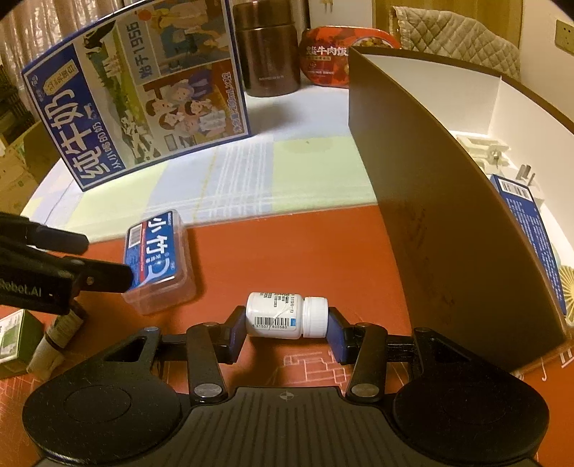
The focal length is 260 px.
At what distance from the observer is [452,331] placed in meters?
0.105

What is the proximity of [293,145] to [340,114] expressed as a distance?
0.376 ft

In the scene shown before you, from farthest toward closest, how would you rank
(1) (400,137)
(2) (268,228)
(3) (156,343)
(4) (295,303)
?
1. (2) (268,228)
2. (1) (400,137)
3. (4) (295,303)
4. (3) (156,343)

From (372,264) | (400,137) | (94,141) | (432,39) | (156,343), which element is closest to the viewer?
(156,343)

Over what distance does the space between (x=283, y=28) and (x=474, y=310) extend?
19.21 inches

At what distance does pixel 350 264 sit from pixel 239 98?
9.54 inches

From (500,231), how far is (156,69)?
13.35 inches

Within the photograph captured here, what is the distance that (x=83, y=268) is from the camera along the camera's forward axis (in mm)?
110

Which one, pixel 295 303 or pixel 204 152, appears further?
pixel 204 152

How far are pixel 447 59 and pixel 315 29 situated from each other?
0.273 meters

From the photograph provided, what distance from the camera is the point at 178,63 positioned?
0.774 ft

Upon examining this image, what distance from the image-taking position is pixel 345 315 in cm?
17.7

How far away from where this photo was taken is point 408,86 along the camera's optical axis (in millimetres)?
278

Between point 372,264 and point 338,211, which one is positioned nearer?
point 372,264

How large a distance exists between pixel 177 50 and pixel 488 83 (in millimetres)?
412

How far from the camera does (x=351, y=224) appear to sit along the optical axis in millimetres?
229

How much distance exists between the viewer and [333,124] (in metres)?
0.347

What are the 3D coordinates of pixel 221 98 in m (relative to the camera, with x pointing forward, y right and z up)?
(0.288, -0.079, 0.183)

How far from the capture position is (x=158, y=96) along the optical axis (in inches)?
10.21

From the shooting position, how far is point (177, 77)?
0.249 metres

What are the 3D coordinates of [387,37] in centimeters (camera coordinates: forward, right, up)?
(34.6, 18.3, 37.9)

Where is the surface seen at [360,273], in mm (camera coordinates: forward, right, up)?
(197, 56, -19)
